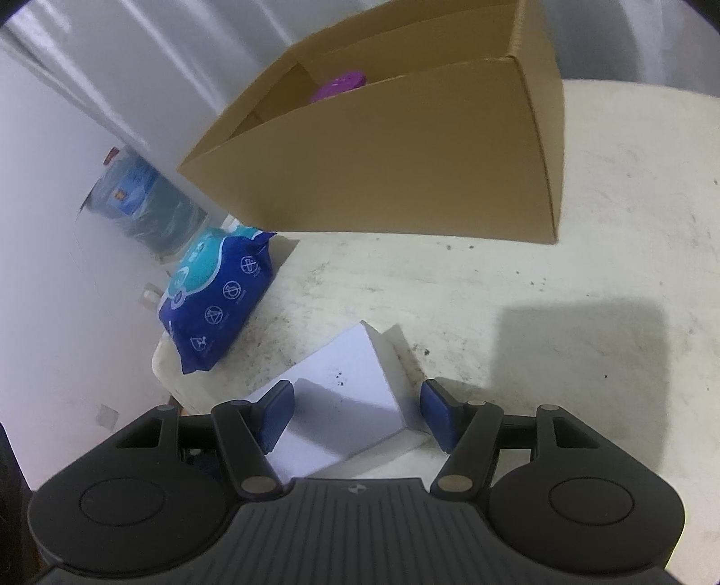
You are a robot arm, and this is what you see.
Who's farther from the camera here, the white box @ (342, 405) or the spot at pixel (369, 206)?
spot at pixel (369, 206)
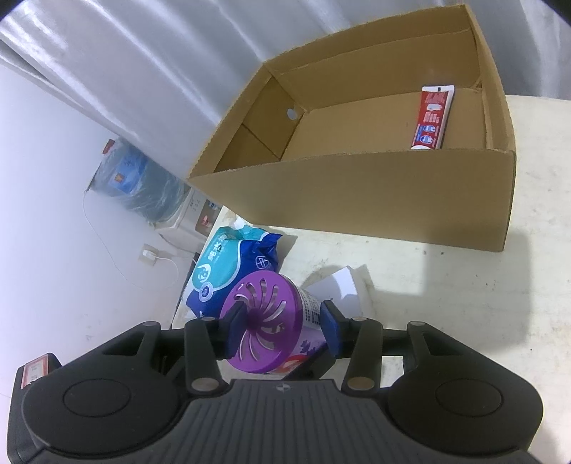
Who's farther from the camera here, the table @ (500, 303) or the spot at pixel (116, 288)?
spot at pixel (116, 288)
